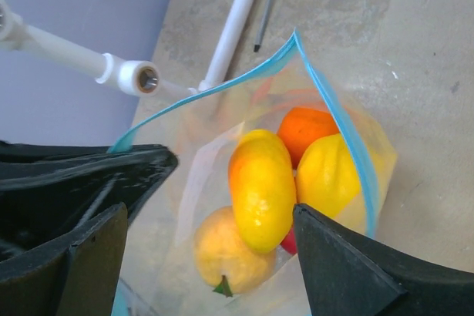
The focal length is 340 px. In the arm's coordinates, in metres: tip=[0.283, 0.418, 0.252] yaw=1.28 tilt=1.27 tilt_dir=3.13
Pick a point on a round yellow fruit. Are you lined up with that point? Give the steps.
Round yellow fruit: at (227, 262)
Spot straight below the gripper: (378, 250)
Error right in the picture: about -0.087 m
Error up in the picture: about -0.012 m
Picture right, in the arm's axes = (cos(yaw), sin(yaw)) = (cos(1.28), sin(1.28)) = (0.287, 0.958)
Picture up, in the arm's axes = (-sin(yaw), cos(yaw)) = (-0.958, 0.287)
Move = error right * picture right + error up * picture up = -0.087 * (0.287, 0.958) + (-0.012) * (-0.958, 0.287) = (-0.013, -0.087) m
New position = tip + move = (0.283, 0.418) + (-0.013, -0.087) = (0.270, 0.331) m
Length of the move = sqrt((-0.013)^2 + (-0.087)^2) = 0.088 m
Lined up (within 0.02 m)? 0.088 >= 0.02, so no
